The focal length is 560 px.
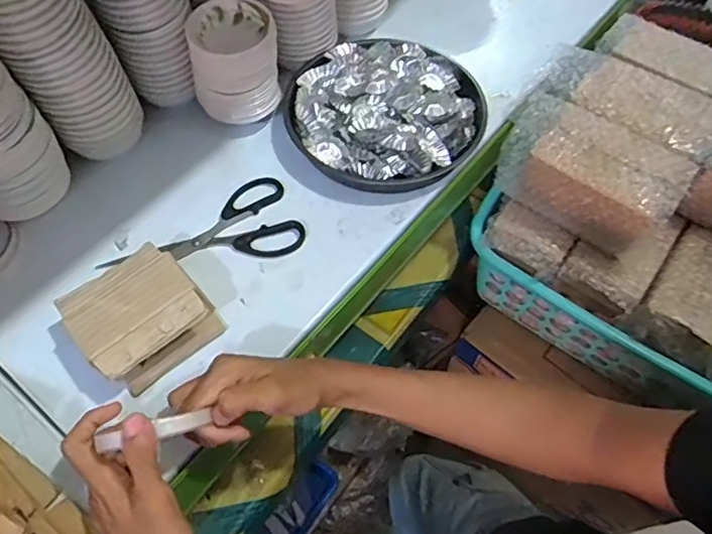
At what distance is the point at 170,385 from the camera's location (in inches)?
18.85

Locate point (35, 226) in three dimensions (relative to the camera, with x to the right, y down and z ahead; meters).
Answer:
(-0.319, -0.041, 0.561)

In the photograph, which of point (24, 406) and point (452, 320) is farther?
point (452, 320)

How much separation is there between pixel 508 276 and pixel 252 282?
11.51 inches

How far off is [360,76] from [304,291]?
256 millimetres

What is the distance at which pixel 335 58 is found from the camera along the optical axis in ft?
2.115

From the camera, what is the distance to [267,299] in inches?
20.85

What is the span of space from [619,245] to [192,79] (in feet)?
1.575

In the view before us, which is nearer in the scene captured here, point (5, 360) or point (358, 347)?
point (5, 360)

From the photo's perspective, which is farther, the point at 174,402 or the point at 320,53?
the point at 320,53

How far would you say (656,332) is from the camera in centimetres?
56.4

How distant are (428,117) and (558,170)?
14.4cm

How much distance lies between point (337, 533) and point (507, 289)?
2.381 ft

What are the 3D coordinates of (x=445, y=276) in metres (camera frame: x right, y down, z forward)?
(0.111, 0.012, 0.697)

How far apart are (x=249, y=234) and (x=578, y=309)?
355 mm

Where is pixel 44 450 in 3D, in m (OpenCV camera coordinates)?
(-0.251, 0.148, 0.454)

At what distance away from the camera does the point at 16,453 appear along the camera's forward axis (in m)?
0.443

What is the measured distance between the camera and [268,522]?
2.702ft

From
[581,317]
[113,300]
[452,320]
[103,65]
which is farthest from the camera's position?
[452,320]

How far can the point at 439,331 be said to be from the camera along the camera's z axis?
3.402 feet

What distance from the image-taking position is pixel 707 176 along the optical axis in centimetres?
55.5

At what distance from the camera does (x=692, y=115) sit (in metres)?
0.567

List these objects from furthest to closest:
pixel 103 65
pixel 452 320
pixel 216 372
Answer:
pixel 452 320, pixel 103 65, pixel 216 372
